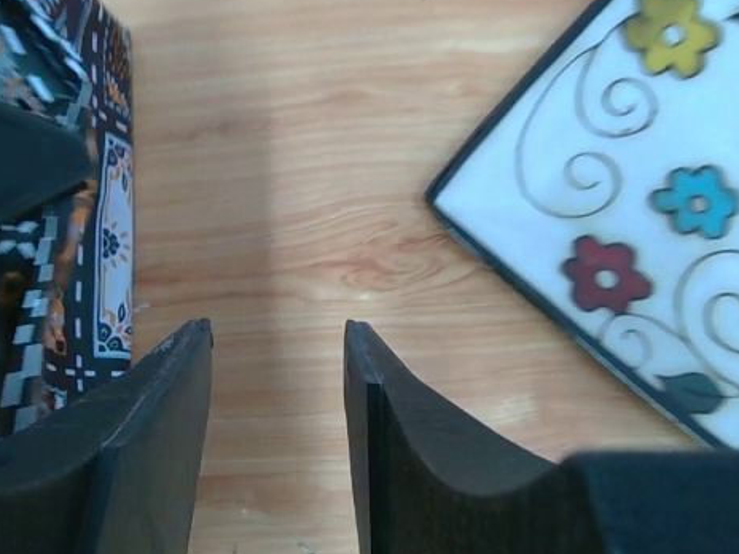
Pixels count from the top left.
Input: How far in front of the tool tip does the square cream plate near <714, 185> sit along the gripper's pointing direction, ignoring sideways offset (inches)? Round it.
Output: 6 inches.
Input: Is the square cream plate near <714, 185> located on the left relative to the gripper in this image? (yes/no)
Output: No
